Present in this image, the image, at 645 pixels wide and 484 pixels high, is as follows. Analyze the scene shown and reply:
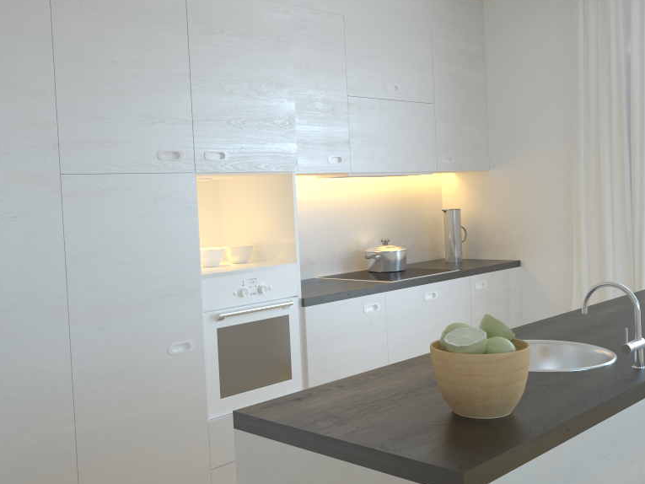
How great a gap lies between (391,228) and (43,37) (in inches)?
112

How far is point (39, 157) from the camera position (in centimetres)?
257

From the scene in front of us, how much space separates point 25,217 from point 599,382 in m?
1.88

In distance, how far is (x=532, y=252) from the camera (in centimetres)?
491

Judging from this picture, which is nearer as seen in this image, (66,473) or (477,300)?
(66,473)

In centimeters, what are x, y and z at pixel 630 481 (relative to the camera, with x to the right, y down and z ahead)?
(69, 54, 175)

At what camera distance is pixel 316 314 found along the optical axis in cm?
359

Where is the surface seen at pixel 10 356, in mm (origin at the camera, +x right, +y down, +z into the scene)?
(-1067, 391, 2506)

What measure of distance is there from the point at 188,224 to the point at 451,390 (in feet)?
5.70

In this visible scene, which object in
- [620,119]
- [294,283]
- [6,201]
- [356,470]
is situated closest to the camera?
[356,470]

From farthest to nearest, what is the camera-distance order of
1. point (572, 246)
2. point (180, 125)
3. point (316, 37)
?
point (572, 246) > point (316, 37) > point (180, 125)

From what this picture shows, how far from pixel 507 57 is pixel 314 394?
12.2 feet

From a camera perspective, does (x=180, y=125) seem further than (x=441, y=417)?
Yes

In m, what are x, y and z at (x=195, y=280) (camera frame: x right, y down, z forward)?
(-0.53, 0.16, 3.07)

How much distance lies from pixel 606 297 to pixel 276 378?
2157 mm

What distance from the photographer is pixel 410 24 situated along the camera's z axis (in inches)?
175

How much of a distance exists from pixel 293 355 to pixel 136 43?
1575 mm

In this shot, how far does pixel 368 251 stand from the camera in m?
4.57

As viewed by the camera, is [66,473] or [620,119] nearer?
[66,473]

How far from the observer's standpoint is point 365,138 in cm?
415

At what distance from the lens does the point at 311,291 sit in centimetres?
379

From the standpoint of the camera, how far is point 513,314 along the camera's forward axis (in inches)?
194

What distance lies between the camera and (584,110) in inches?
179
